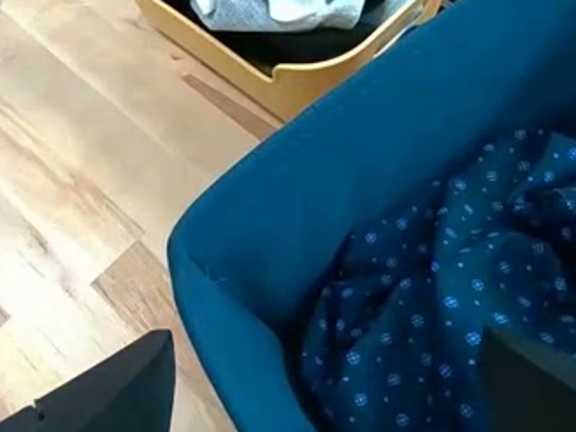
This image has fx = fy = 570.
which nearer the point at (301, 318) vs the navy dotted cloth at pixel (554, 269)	The navy dotted cloth at pixel (554, 269)
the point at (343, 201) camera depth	0.248 metres
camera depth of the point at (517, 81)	0.274 metres
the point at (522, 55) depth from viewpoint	0.264 metres
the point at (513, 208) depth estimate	0.241 metres
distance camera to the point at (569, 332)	0.203 metres
